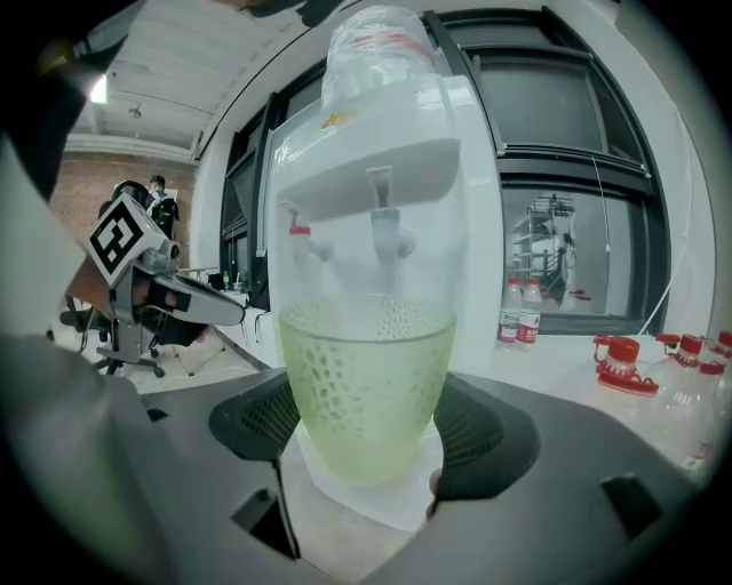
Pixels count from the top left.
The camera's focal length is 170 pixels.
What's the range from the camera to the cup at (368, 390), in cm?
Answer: Depth: 5.4 cm.
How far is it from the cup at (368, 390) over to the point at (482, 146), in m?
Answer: Close to 0.195 m.
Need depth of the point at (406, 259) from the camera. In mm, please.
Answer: It's roughly 187 mm from the lens.
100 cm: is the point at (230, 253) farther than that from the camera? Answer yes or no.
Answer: Yes
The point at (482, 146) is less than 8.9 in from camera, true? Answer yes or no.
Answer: Yes
